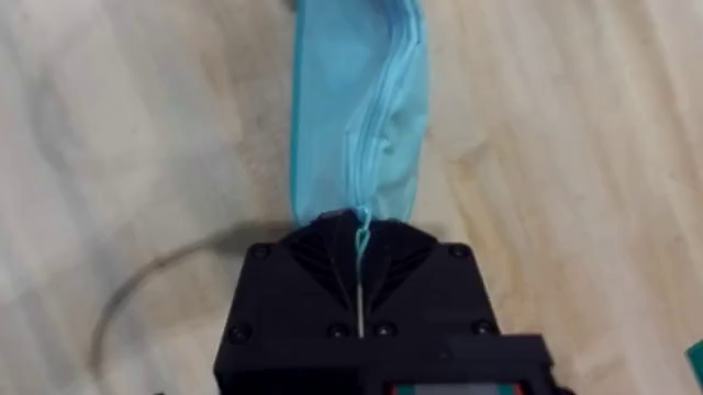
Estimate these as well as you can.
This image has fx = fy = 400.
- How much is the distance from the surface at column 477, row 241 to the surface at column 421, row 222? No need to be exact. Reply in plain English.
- Roughly 5 centimeters.
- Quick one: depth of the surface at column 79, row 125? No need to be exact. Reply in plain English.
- Roughly 27 centimeters.
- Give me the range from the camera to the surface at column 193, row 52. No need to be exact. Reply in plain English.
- Roughly 28 centimeters.
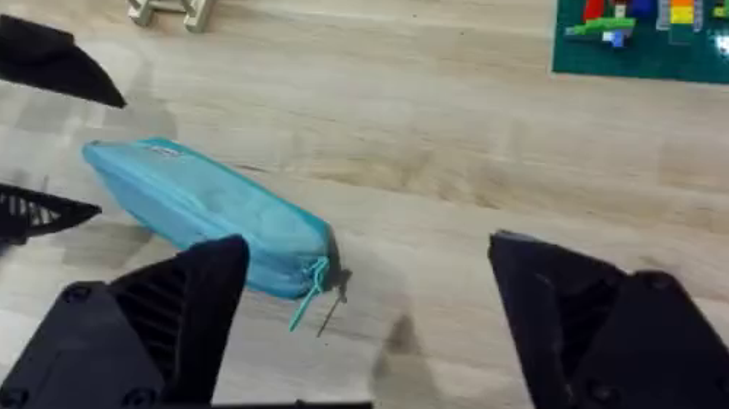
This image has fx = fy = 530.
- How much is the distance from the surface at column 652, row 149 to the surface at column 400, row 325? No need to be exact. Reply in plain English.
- Roughly 27 centimeters.
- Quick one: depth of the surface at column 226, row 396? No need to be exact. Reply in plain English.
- Roughly 45 centimeters.
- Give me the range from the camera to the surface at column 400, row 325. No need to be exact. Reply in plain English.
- Roughly 45 centimeters.
